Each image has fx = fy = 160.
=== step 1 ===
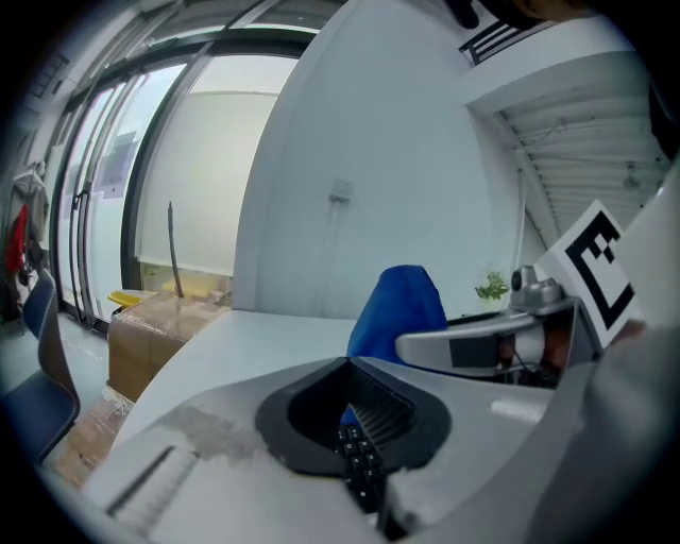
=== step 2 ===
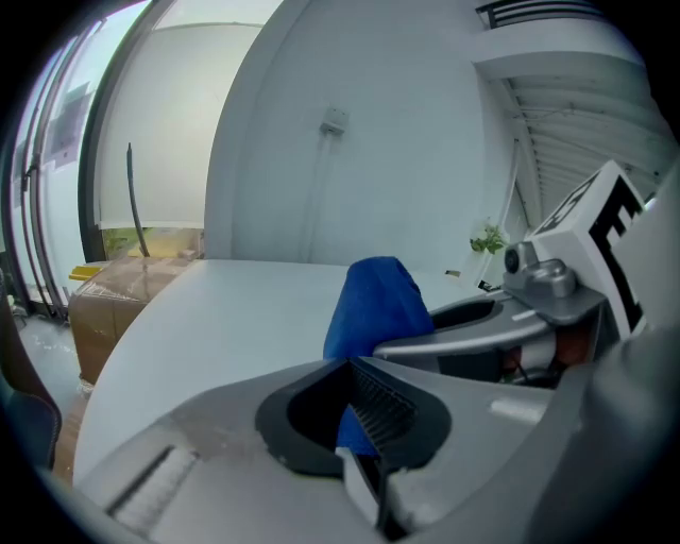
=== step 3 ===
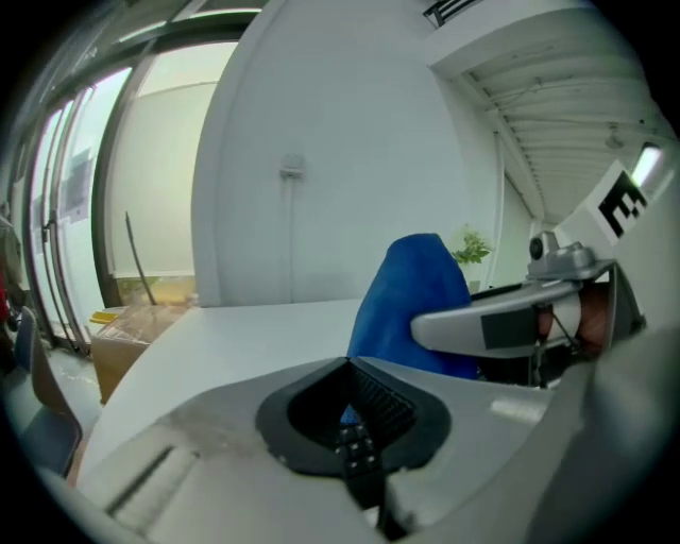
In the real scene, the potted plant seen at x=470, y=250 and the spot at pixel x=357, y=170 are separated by fifty-four centimetres, point to point.
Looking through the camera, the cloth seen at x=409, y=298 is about eleven centimetres away.
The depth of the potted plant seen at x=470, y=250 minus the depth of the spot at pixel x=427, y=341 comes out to thirty-seven centimetres.
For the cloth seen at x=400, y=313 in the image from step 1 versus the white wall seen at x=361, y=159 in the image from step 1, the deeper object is the white wall.
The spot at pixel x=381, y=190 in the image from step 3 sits sixty-eight centimetres from the camera.
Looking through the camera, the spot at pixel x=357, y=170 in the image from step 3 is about sixty-two centimetres away.
